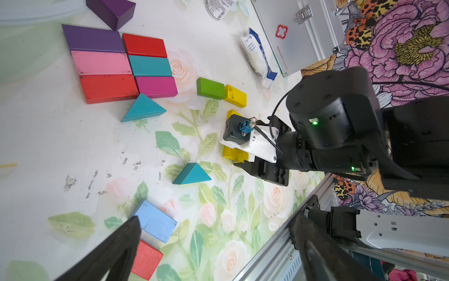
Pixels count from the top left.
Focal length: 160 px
[request] Current distance from fingertips to the teal rectangle at <145, 65>?
Options: 23.6 centimeters | 43.1 centimeters
[reply] 23.6 centimeters
[request] Current distance from fingertips to the magenta rectangle at <156, 87>?
Options: 39.6 centimeters | 72.6 centimeters | 21.6 centimeters | 133.2 centimeters
[reply] 21.6 centimeters
[request] Current distance from fingertips to the purple rectangle at <85, 38>?
Options: 6.7 centimeters | 13.1 centimeters | 25.7 centimeters | 50.3 centimeters
[reply] 25.7 centimeters
[request] Current distance from fingertips to the green rectangular block at <211, 89>?
Options: 14.0 centimeters | 7.6 centimeters | 25.9 centimeters
[reply] 25.9 centimeters
[request] Current distance from fingertips to the red rectangle at <103, 88>?
Options: 6.3 centimeters | 14.1 centimeters | 9.5 centimeters | 21.1 centimeters
[reply] 21.1 centimeters
